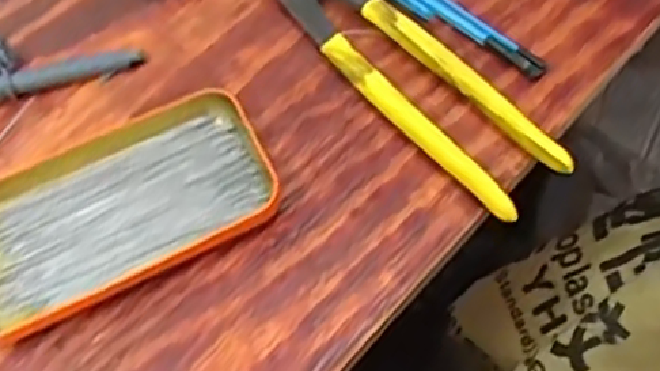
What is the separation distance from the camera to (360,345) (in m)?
0.364

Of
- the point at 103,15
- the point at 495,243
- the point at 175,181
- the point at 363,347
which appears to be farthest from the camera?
the point at 495,243

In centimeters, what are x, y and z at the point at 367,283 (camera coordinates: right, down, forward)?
(1.7, 4.4, 37.8)

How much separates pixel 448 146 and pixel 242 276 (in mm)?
112

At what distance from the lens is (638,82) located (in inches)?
39.23

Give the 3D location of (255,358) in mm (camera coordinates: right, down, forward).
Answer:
(-31, 74, 365)

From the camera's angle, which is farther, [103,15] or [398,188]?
[103,15]

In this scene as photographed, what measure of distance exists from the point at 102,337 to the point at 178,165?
0.089 m

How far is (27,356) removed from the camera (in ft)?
1.241

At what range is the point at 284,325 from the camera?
37.1 cm

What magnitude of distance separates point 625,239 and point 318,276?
481 mm

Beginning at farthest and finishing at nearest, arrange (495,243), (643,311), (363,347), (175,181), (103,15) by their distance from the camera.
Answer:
(495,243), (643,311), (103,15), (175,181), (363,347)

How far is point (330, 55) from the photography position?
0.435 metres

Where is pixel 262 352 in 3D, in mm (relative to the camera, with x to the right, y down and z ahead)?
(-28, 71, 366)

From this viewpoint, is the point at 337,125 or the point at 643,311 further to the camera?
the point at 643,311

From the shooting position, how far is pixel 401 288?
0.376 metres

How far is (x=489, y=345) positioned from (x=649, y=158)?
1.315 ft

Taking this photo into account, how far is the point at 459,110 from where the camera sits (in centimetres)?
42.1

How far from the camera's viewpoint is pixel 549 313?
0.811m

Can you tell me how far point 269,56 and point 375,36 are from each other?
0.056 metres

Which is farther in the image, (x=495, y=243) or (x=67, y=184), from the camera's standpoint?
(x=495, y=243)

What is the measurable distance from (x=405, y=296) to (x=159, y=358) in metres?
0.109

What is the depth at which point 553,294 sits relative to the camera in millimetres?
808
